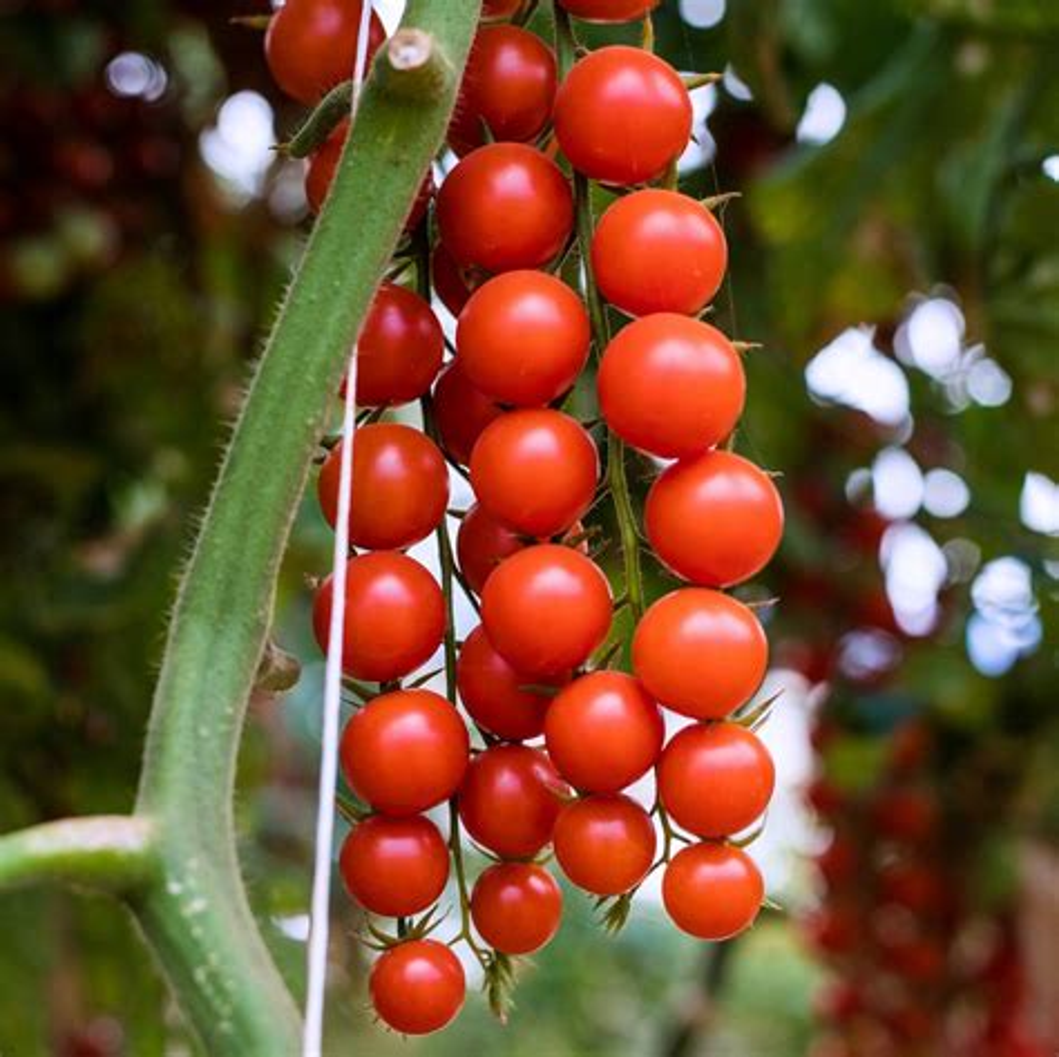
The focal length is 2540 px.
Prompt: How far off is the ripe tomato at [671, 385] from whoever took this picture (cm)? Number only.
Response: 47.5

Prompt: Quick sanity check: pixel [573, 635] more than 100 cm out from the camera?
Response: no

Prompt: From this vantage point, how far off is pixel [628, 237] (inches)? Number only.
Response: 19.1

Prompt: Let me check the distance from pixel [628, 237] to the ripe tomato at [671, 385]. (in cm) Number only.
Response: 3.2

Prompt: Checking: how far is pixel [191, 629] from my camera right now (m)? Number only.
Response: 0.450

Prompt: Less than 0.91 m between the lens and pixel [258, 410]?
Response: yes

